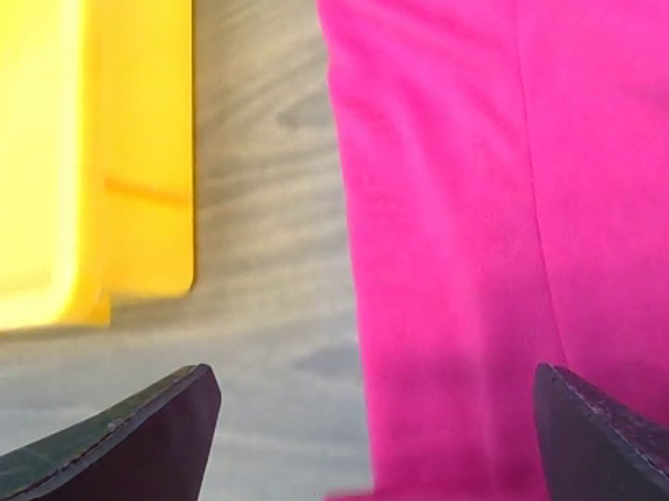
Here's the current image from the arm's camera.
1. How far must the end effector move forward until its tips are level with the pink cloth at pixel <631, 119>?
63 mm from the fingertips.
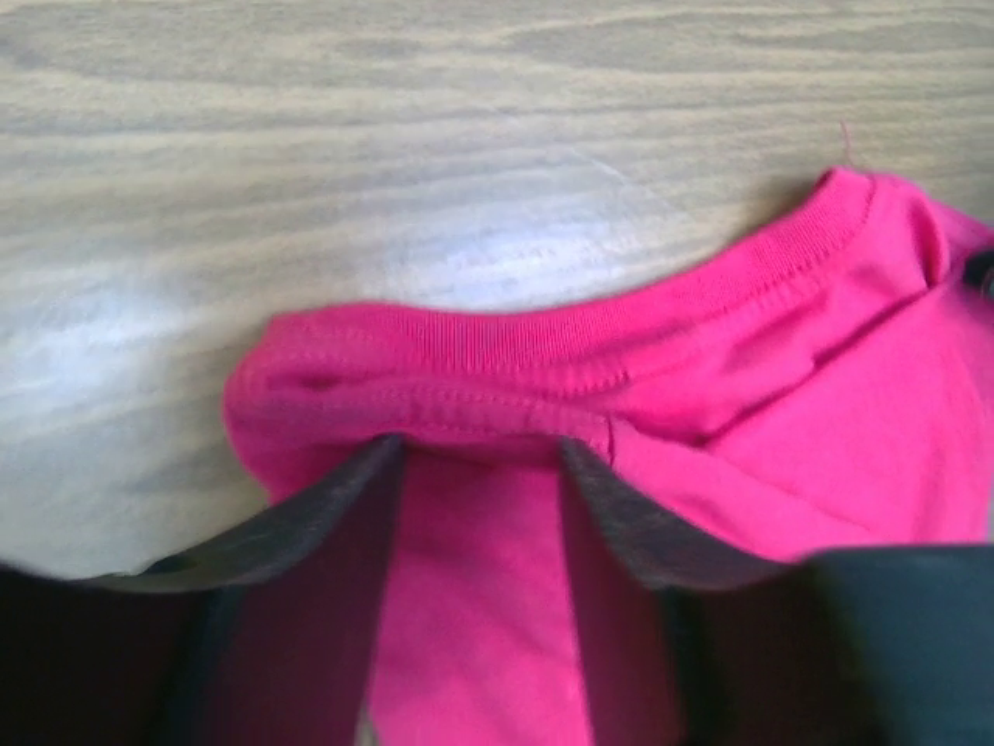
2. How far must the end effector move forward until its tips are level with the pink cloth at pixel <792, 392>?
38 mm from the fingertips.
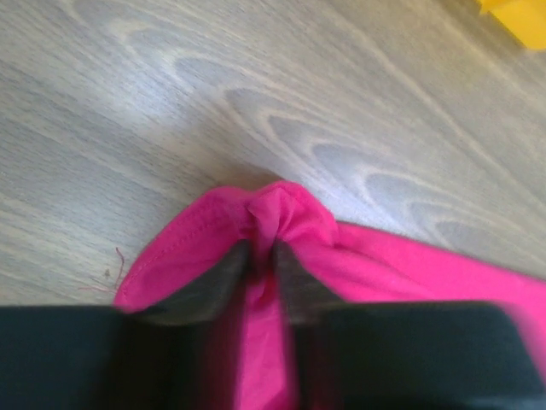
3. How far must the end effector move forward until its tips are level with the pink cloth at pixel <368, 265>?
9 mm from the fingertips.
